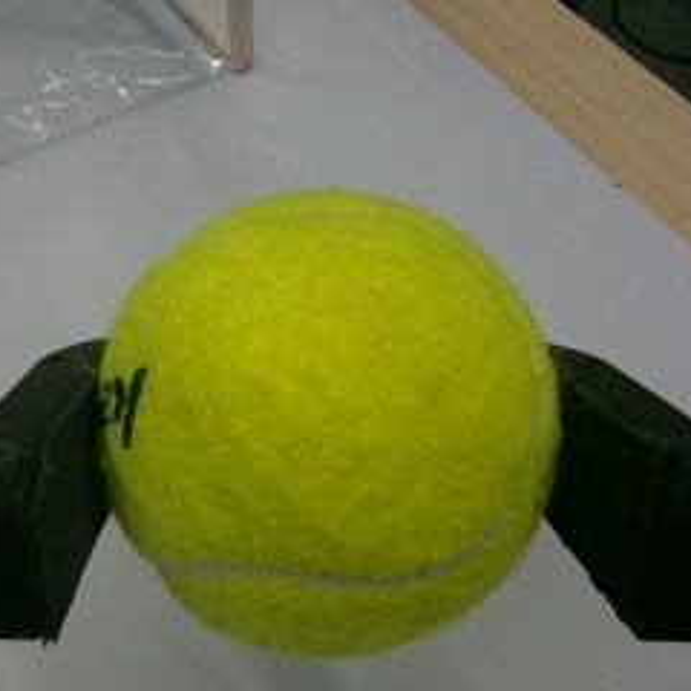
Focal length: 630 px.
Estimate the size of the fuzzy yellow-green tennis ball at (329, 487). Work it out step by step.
Physical span ≈ 6.0 cm
Edge pixels: (329, 191), (329, 655)
Span in the image = 655 - 191 = 464 px
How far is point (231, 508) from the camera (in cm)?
7.3
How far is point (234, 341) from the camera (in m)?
0.074
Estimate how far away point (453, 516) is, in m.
0.071
